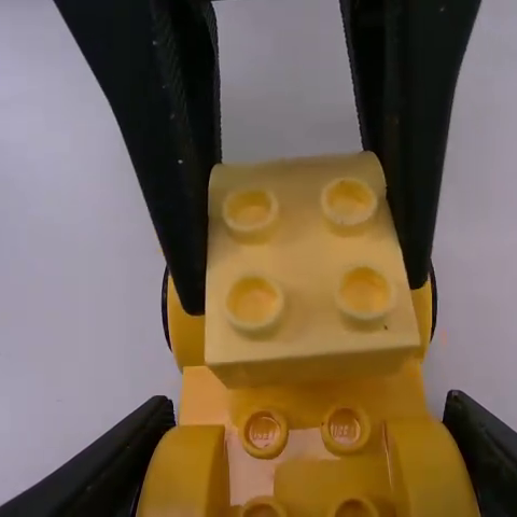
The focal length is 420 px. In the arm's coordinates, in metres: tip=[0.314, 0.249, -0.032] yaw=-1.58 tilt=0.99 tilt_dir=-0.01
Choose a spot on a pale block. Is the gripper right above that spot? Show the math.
Pale block: at (308, 259)
Going straight down, the gripper lands at: (307, 418)
Offset right in the picture ≈ 0.001 m
Offset up in the picture ≈ 0.020 m
Picture right, in the arm's axes = (cos(yaw), sin(yaw)) = (cos(-1.58), sin(-1.58)) = (-0.009, -1.000)
Picture up, in the arm's axes = (-sin(yaw), cos(yaw)) = (1.000, -0.009)
Move = offset right × picture right + offset up × picture up = 0.001 × (-0.009, -1.000) + 0.020 × (1.000, -0.009) = (0.020, -0.001) m
Goal = tip + move = (0.314, 0.249) + (0.020, -0.001) = (0.334, 0.248) m
Distance to move = √(0.020² + (-0.001)²) = 0.02002 m
Lined up (within 0.02 m)? 0.02002 ≥ 0.02, so no
